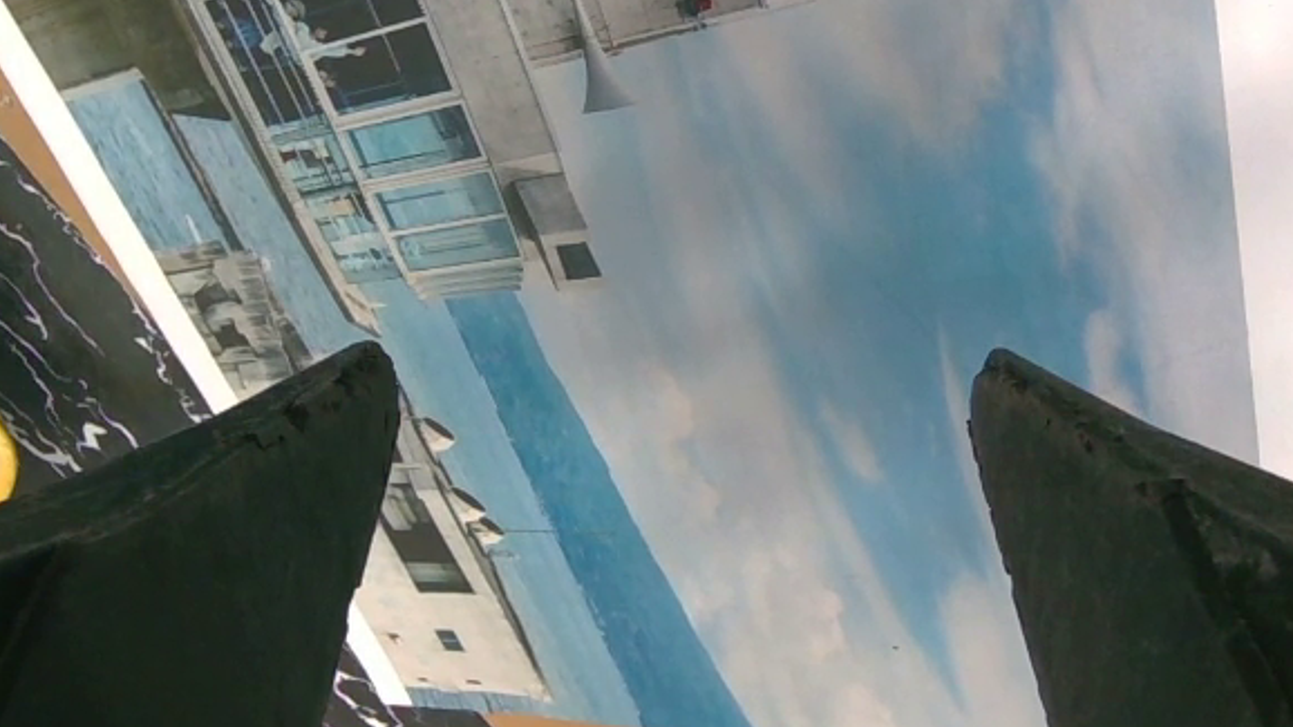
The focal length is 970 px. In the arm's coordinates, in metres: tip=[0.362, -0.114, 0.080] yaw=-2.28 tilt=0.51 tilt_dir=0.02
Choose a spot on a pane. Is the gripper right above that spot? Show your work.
Pane: pixel (459, 197)
Going straight down, the gripper lands at: (781, 207)
Gap right in the image: about -0.077 m
Gap up in the image: about -0.010 m
Image right, in the arm's axes = (cos(yaw), sin(yaw)) = (cos(-2.28), sin(-2.28)) = (-0.651, -0.759)
Image up, in the arm's axes = (-sin(yaw), cos(yaw)) = (0.759, -0.651)
Move = gap right * image right + gap up * image up = -0.077 * (-0.651, -0.759) + (-0.010) * (0.759, -0.651) = (0.043, 0.065) m
New position = tip + move = (0.362, -0.114) + (0.043, 0.065) = (0.405, -0.049) m
Distance to move = sqrt(0.043^2 + 0.065^2) = 0.078 m
Lined up (within 0.02 m)? 0.078 >= 0.02, so no
